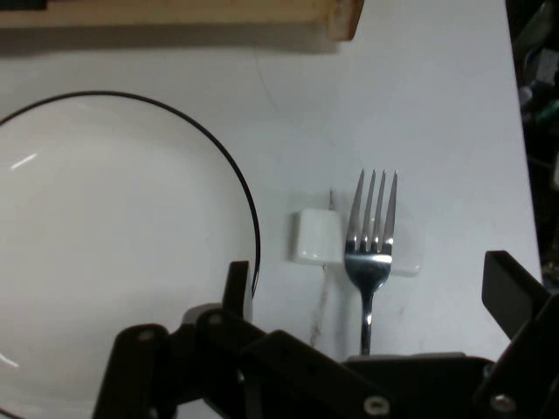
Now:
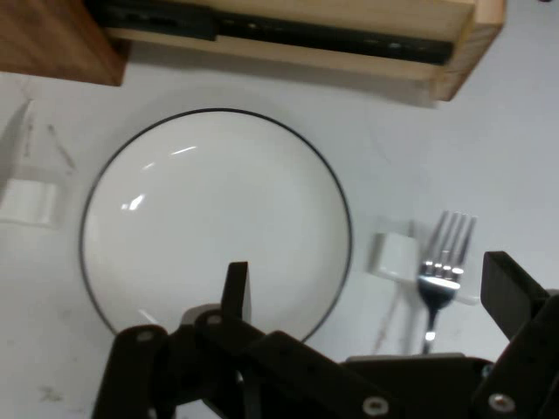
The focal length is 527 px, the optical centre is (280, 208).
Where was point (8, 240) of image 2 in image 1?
out of view
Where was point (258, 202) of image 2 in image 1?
[143, 201]
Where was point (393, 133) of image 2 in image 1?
[293, 91]
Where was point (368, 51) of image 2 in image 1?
out of view
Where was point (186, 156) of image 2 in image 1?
[40, 159]
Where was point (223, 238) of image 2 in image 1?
[105, 252]
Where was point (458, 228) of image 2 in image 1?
[381, 188]
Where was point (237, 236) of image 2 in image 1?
[122, 247]
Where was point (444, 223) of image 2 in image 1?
[363, 186]
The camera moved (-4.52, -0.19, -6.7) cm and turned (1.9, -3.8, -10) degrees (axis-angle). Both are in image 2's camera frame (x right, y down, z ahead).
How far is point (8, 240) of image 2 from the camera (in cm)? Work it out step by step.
Same point in image 1: out of view, so can't triangulate
Depth by eye ≈ 39.2 cm
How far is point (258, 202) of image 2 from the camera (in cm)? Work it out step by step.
Same point in image 1: (143, 201)
Lens distortion: small
Without the rotation = (143, 201) rotated by (-1.9, 3.8, 10) degrees = (181, 198)
Parallax in x = 181 - 258 = -77 px
Pixels from centre = 181 - 280 = -99 px
Depth = (focal length × move right - pixels from centre × move ahead) / parallax = (527 × (-4.52) - (-99) × (-6.7)) / (-77) = (-2382.04 - 663.3) / (-77) = -3045.34 / (-77) = 39.5 cm
